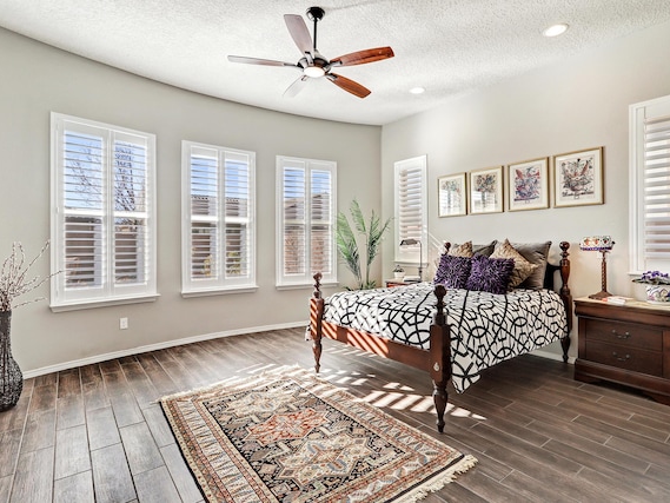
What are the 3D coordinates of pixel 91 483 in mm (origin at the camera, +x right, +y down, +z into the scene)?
(-1266, 1209, 1952)

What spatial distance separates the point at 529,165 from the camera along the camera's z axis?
406 cm

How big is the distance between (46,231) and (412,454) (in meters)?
3.82

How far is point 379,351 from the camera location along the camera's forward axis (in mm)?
3011

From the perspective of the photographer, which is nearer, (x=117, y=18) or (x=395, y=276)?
(x=117, y=18)

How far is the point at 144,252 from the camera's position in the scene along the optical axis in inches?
169

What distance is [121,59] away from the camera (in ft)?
12.5

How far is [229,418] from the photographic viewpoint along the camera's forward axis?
260 cm

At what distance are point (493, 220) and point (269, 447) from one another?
141 inches

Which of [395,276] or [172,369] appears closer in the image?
[172,369]

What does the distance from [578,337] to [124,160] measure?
496 cm

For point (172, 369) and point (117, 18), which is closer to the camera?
point (117, 18)

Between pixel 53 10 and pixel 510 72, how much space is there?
4362 millimetres

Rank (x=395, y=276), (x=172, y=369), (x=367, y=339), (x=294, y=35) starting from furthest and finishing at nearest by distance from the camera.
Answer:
(x=395, y=276), (x=172, y=369), (x=367, y=339), (x=294, y=35)

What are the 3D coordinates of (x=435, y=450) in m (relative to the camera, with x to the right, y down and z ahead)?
(0.60, 1.18, 2.14)

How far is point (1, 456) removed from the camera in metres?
2.22

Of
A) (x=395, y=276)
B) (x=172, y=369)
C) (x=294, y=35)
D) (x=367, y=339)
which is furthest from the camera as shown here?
(x=395, y=276)

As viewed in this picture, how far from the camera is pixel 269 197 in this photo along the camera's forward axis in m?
5.22

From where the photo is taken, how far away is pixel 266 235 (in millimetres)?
5213

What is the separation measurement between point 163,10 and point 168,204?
6.93ft

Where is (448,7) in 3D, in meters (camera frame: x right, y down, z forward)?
(0.91, -1.96, 2.88)

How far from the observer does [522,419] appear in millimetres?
2502

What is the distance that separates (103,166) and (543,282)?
4798 mm
